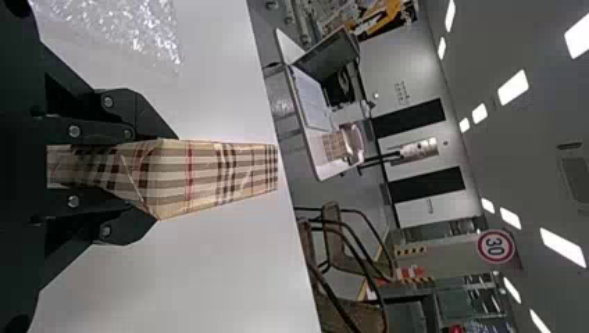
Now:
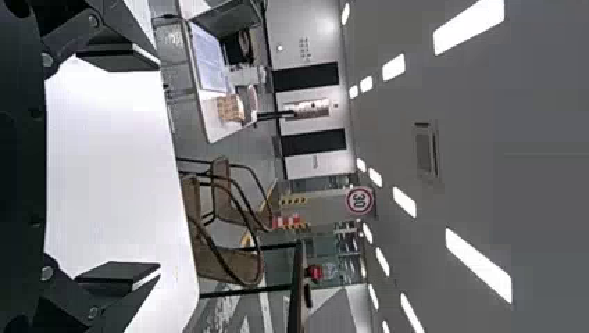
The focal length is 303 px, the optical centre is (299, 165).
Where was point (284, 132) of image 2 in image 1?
[391, 177]
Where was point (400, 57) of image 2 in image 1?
[520, 74]
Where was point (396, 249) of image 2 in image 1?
[561, 311]
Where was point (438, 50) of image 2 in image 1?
[575, 53]
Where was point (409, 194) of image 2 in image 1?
[565, 236]
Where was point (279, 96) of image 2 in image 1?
[382, 142]
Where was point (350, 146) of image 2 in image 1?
[470, 185]
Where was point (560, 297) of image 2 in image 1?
out of view
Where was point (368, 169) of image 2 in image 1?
[499, 210]
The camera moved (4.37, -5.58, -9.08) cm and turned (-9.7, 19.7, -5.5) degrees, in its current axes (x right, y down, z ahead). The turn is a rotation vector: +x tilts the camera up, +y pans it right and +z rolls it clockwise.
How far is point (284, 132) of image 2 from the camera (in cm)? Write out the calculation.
Match in image 1: (391, 177)
Lens distortion: small
With the camera's turn undone = (391, 177) rotated by (9.7, -19.7, 5.5) degrees = (285, 129)
Parallax in y = 129 - 132 = -3 px, too small to triangulate
Depth by eye ~ 951.7 cm
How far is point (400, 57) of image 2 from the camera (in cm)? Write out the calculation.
Match in image 1: (520, 74)
Lens distortion: small
With the camera's turn undone = (520, 74) rotated by (9.7, -19.7, 5.5) degrees = (404, 50)
Parallax in y = 50 - 57 = -7 px, too small to triangulate
Depth by eye ~ 473.2 cm
